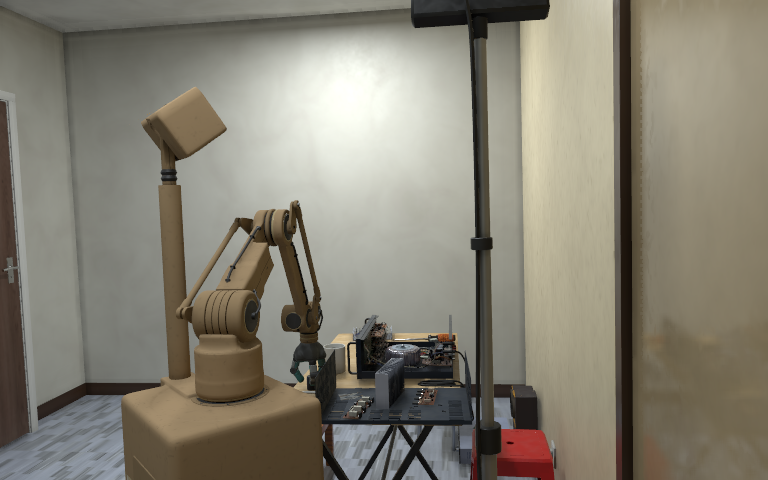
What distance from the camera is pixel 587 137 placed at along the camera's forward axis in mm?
1477

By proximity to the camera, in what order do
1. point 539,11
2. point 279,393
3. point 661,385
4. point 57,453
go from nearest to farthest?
point 539,11, point 661,385, point 279,393, point 57,453

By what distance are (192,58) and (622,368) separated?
3.707 m

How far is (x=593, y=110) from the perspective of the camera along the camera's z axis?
4.568 feet

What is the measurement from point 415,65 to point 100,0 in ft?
6.447

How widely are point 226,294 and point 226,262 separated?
9.396 feet

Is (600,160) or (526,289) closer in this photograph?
(600,160)

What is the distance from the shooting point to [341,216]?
3.935 meters

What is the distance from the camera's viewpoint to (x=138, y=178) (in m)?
4.081

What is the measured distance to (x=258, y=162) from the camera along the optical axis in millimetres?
3975

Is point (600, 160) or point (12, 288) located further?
point (12, 288)

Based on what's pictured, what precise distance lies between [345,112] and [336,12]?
0.656 meters

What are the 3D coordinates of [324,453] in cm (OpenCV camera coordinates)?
(-18.1, 64.8, 175.6)

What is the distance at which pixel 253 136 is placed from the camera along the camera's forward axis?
3967mm

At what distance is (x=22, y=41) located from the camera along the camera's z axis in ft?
12.096

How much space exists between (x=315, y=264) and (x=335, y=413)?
234.9 cm

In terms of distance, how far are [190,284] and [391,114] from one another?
6.043 feet

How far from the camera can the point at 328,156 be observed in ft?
12.854

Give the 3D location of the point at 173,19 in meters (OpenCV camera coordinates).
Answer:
(-1.409, -1.476, 3.869)

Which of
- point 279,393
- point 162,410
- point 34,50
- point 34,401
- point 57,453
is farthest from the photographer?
point 34,50

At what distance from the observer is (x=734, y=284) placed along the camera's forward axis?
63.3cm

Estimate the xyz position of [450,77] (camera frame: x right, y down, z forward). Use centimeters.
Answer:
(43.6, -106.6, 379.3)
